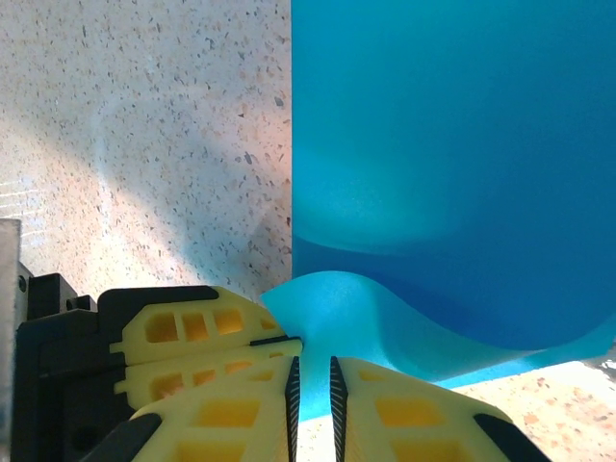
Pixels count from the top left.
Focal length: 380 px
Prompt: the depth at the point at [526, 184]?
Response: Its depth is about 88 millimetres.

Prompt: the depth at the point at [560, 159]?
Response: Its depth is about 83 millimetres.

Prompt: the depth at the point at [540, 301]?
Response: Its depth is about 93 millimetres.

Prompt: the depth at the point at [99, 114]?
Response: Its depth is about 213 millimetres.

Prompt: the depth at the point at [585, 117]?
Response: Its depth is about 78 millimetres.

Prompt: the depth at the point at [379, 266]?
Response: Its depth is about 120 millimetres.

